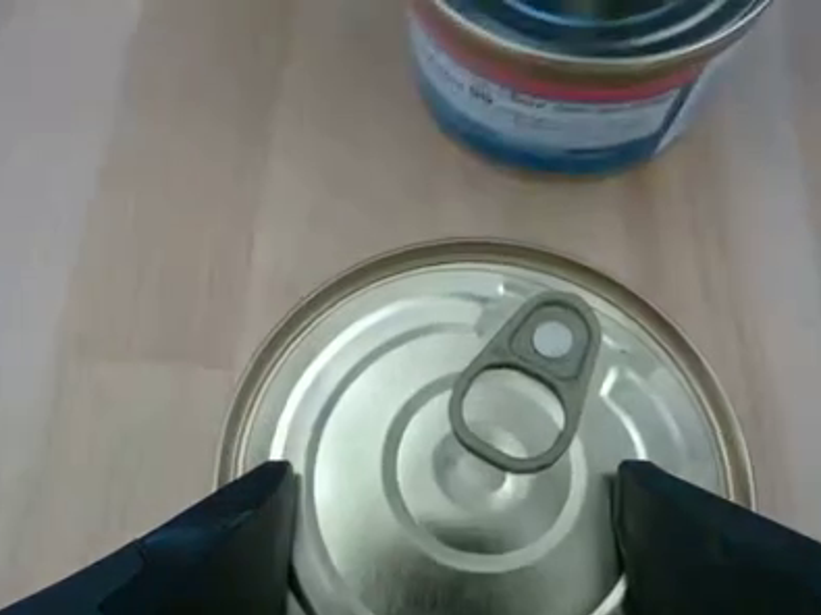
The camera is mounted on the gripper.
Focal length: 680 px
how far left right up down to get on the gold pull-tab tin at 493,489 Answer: right by 8 mm / up by 3 mm
